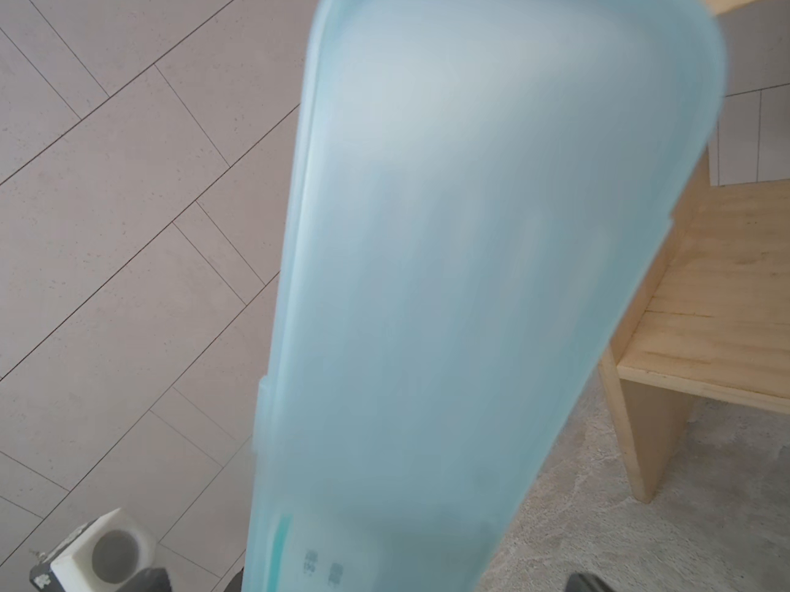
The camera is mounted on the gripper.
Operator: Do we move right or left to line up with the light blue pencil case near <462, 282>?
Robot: Right
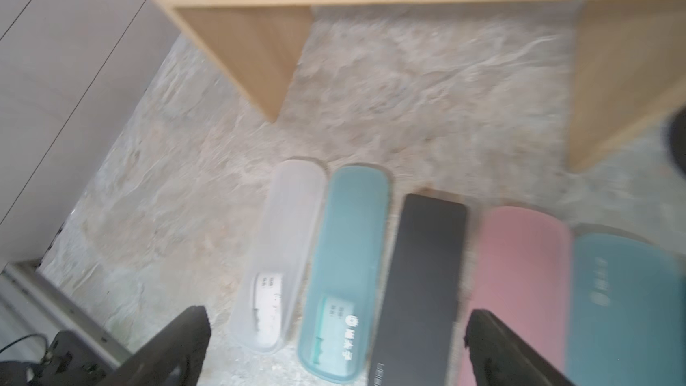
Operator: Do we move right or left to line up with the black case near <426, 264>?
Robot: Right
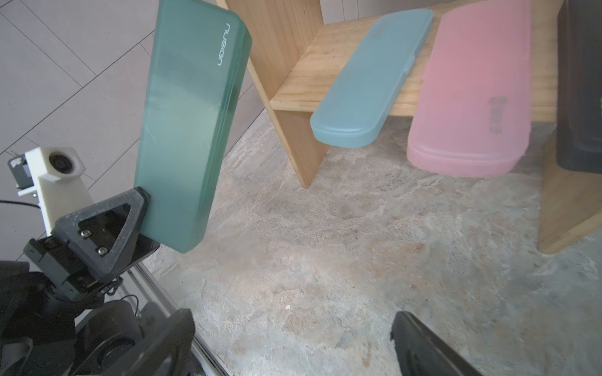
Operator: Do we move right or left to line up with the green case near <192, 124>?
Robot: Left
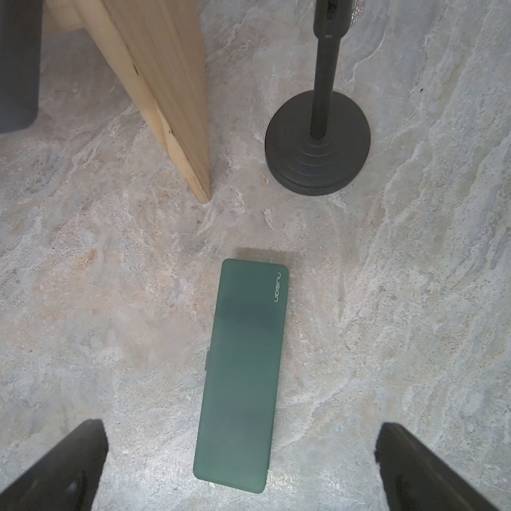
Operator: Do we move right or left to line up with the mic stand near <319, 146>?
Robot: Right
